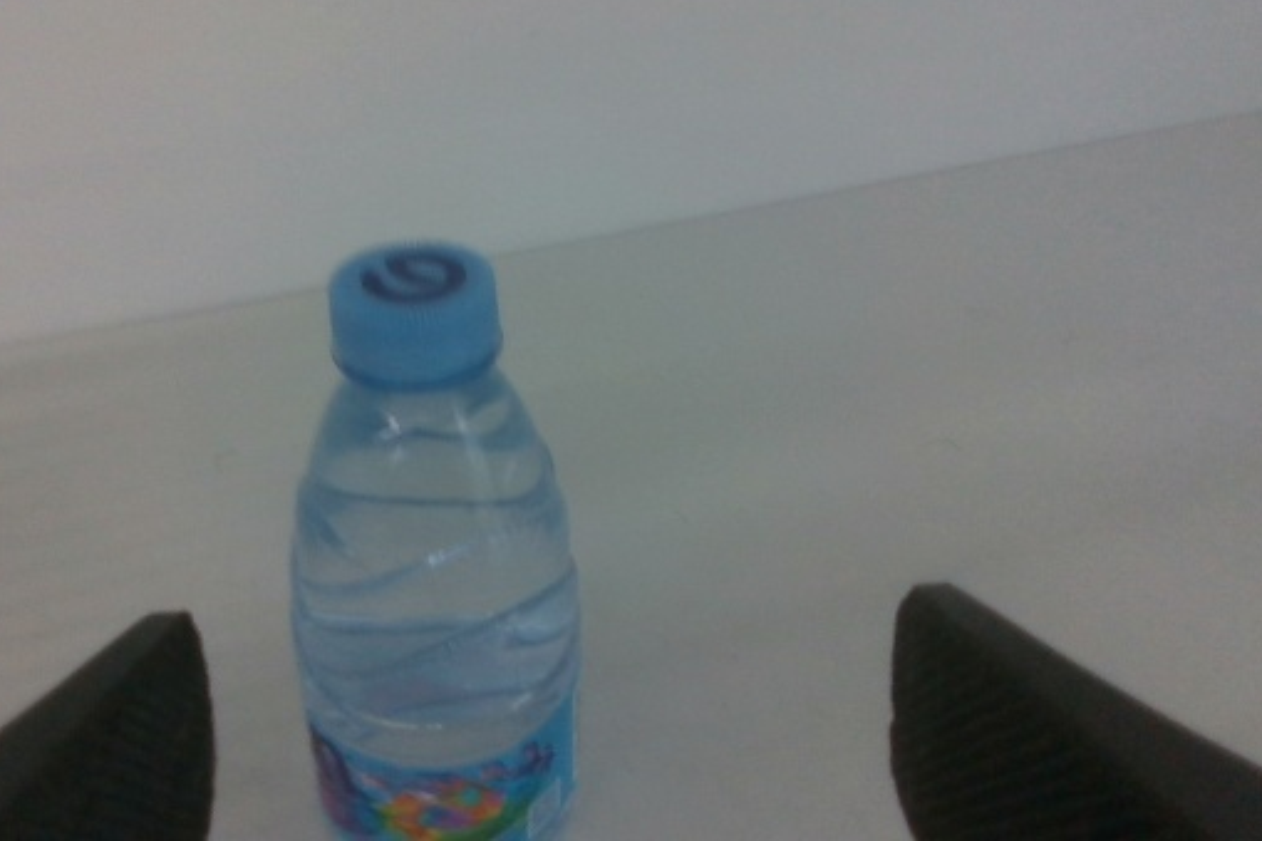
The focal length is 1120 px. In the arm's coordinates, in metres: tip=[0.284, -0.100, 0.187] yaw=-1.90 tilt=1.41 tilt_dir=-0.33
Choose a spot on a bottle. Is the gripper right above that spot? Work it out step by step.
Bottle: at (425, 700)
Spot straight below the gripper: below the picture
Error right in the picture ≈ -0.027 m
Error up in the picture ≈ 0.093 m
Picture right, in the arm's axes = (cos(yaw), sin(yaw)) = (cos(-1.90), sin(-1.90)) = (-0.323, -0.946)
Picture up, in the arm's axes = (-sin(yaw), cos(yaw)) = (0.946, -0.323)
Move = error right * picture right + error up * picture up = -0.027 * (-0.323, -0.946) + 0.093 * (0.946, -0.323) = (0.097, -0.004) m
Target = tip + move = (0.284, -0.100) + (0.097, -0.004) = (0.381, -0.104) m
Distance to move = sqrt(0.097^2 + (-0.004)^2) = 0.097 m
Lined up (within 0.02 m)? 0.097 >= 0.02, so no
